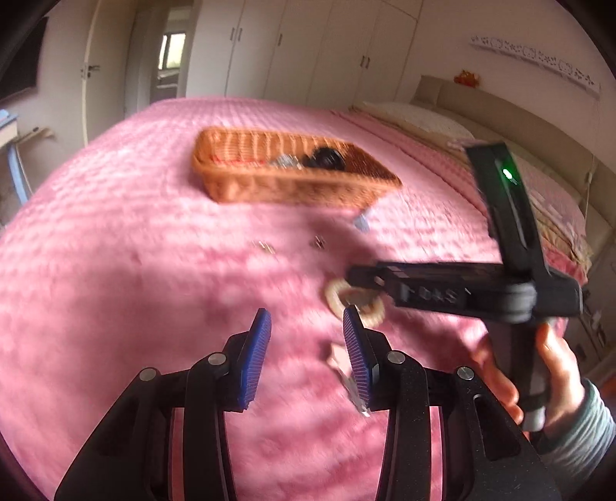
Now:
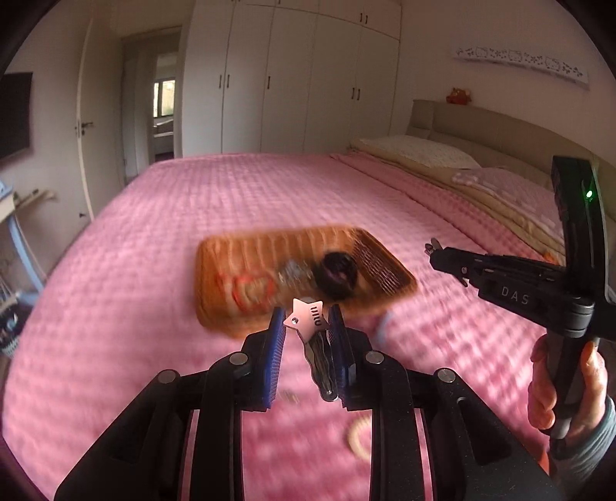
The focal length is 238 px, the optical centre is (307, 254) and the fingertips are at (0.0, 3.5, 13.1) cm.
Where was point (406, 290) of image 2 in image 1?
[390, 182]
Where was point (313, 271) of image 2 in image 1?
[303, 164]
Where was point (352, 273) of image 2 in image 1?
[339, 166]
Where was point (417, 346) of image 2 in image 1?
[399, 240]
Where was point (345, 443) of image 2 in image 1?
[322, 301]
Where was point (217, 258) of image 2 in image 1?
[215, 146]
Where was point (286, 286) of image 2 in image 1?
[275, 168]
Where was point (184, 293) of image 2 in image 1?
[179, 172]
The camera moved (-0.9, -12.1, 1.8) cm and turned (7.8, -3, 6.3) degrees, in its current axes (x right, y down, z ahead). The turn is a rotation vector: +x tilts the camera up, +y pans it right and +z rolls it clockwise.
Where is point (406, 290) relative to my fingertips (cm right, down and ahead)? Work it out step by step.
In image 1: (390, 182)
Lens distortion: too large to triangulate
Depth ≈ 29.9 cm
Right of the camera ≈ 13.4 cm
Down from the camera ≈ 4.8 cm
From the fingertips = (right, down, depth) - fingertips = (13.4, 4.8, 29.9) - (0.0, 3.5, 13.1) = (13.4, 1.3, 16.8) cm
Between the fingers? no
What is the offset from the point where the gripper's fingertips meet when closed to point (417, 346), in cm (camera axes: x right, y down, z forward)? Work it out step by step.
In image 1: (399, 240)
Lens distortion: too large to triangulate
Depth ≈ 28.9 cm
Right of the camera ≈ 15.3 cm
Down from the camera ≈ 12.7 cm
From the fingertips = (right, down, depth) - fingertips = (15.3, 12.7, 28.9) - (0.0, 3.5, 13.1) = (15.3, 9.2, 15.8) cm
Between the fingers? no
